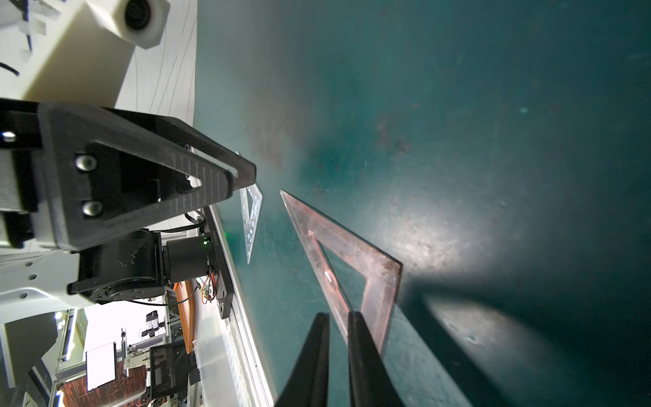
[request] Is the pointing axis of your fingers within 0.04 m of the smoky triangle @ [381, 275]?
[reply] Yes.
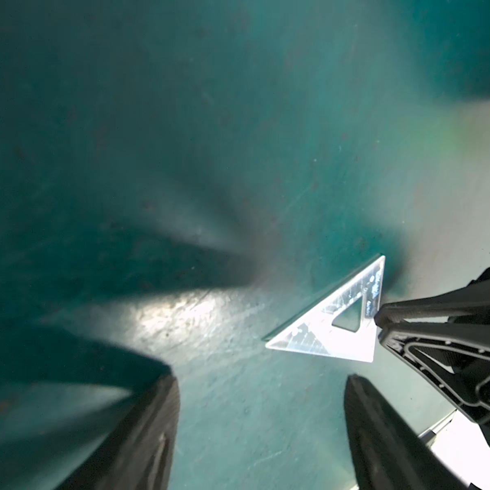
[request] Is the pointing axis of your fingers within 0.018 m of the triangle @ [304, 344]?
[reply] No.
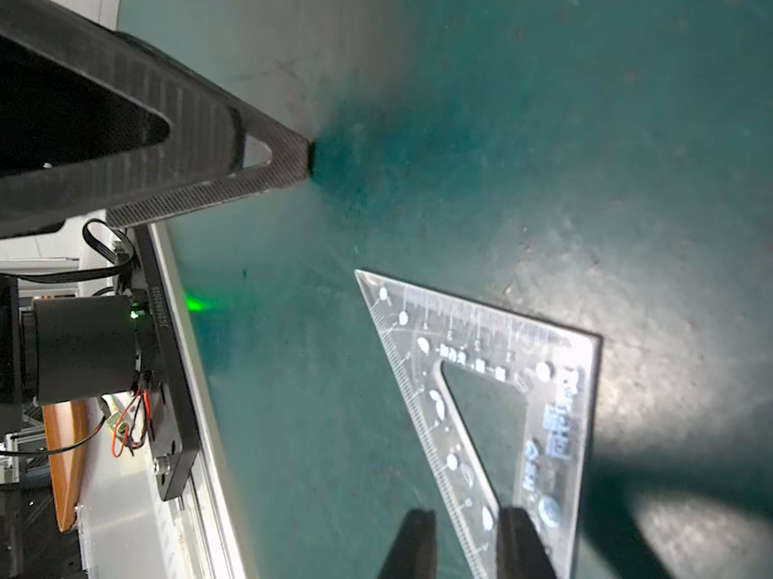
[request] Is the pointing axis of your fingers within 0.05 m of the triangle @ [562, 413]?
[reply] Yes.
